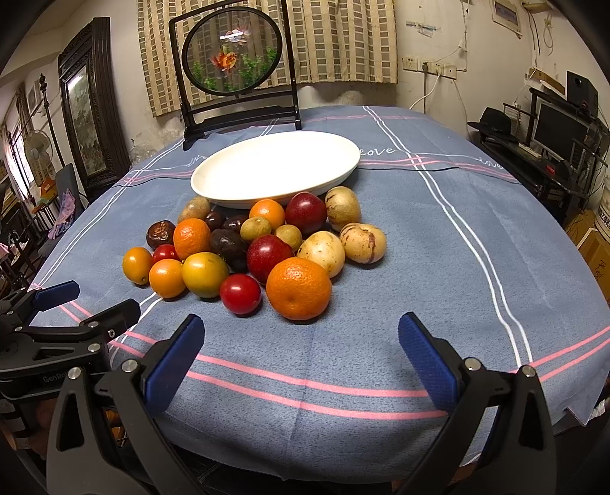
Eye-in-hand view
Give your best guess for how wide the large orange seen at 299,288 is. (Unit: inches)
Close to 1.7 in.
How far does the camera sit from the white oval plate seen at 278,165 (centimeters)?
Around 37.0 cm.
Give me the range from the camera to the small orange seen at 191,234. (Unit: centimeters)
That's 20.2 cm.
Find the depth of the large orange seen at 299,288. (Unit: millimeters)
Roughly 147 mm from the viewpoint.
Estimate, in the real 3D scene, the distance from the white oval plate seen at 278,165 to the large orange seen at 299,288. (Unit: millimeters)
They're about 279 mm apart.
